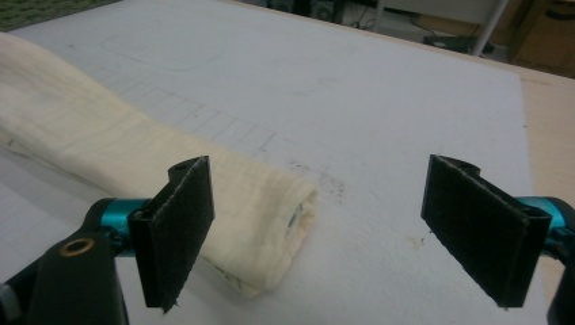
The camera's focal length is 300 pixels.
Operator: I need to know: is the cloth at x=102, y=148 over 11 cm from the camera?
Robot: Yep.
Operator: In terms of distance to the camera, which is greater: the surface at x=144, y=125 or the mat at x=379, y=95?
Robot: That's the mat at x=379, y=95.
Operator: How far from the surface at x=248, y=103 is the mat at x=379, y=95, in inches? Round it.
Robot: Around 5 in, point to point.
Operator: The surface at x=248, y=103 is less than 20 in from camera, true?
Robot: Yep.
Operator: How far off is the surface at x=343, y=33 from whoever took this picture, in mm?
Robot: 423 mm or so.
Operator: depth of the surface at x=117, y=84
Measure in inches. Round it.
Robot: That's 12 in.
